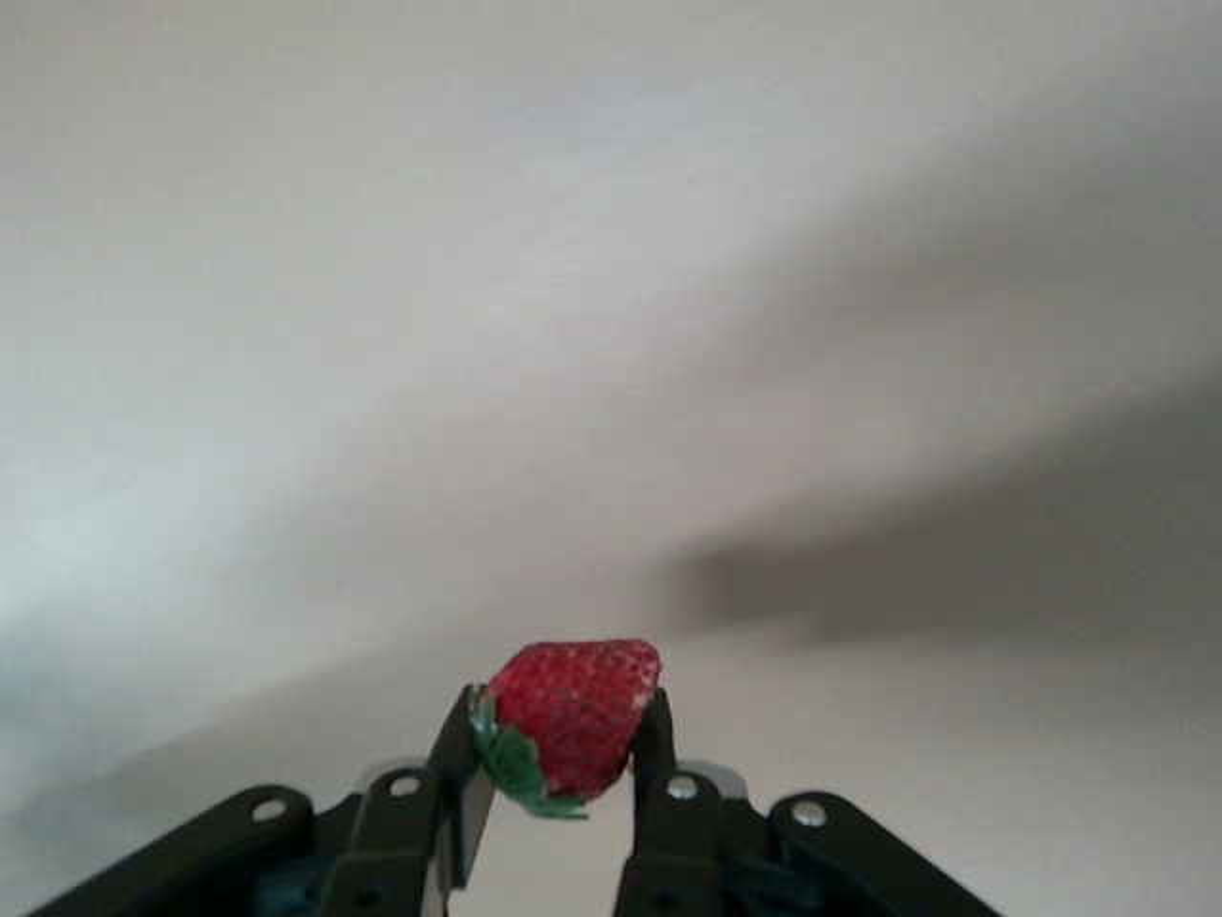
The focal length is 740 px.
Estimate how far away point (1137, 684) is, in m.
0.180
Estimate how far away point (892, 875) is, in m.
0.096
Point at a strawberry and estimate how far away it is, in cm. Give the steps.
Position in the image: (558, 715)
Endpoints: (565, 642), (565, 816)
Size in the image = 816 − 642 = 174 px
Physical size ≈ 3.1 cm
Depth = focal length × physical size / size in the image = 740 × 3.1 / 174 = 13.2 cm
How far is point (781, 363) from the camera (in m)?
0.182
